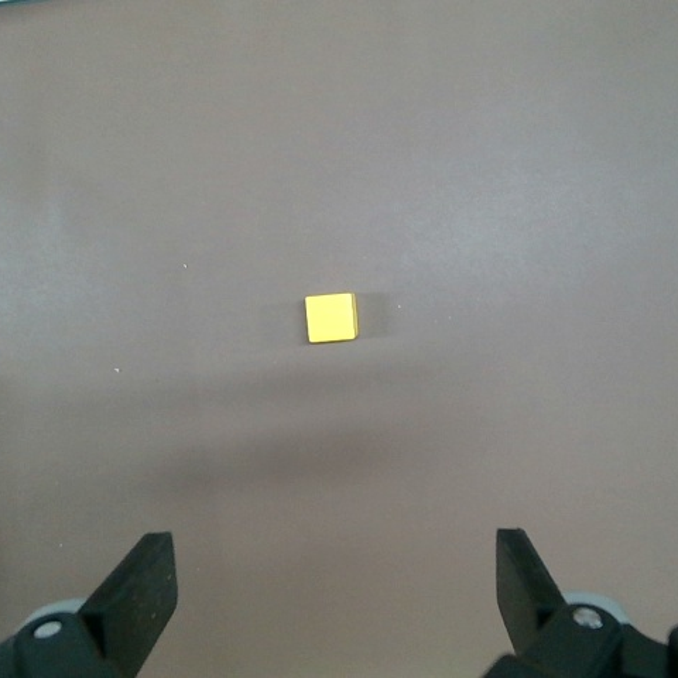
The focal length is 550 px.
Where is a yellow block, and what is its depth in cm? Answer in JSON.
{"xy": [332, 321], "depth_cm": 60.9}
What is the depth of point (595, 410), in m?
0.63
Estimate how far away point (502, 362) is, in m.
0.63
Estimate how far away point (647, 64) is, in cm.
59.1
